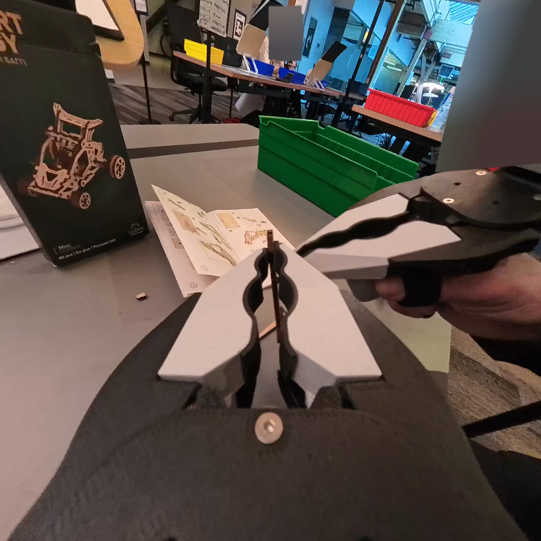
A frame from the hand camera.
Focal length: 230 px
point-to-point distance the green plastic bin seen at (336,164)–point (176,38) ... 334.1 centimeters
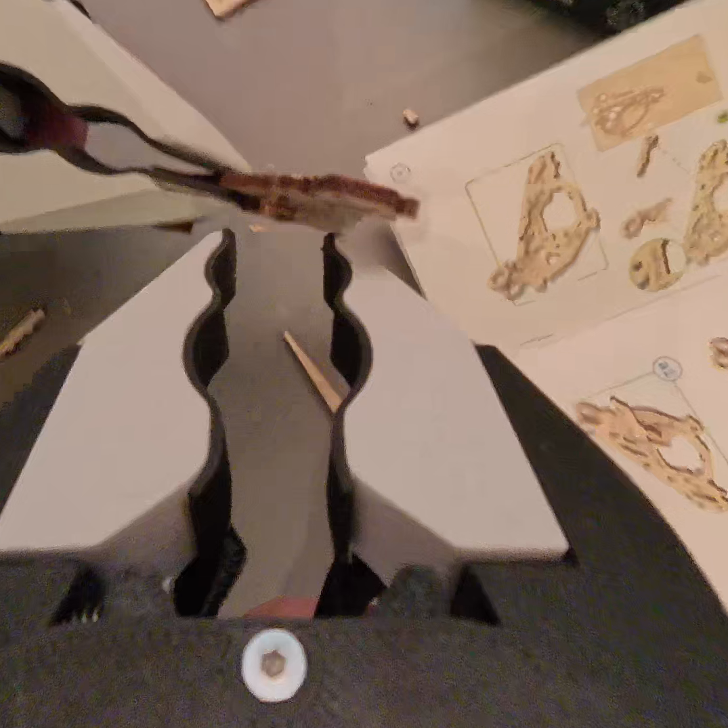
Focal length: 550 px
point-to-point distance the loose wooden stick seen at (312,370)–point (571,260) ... 10.1 centimeters
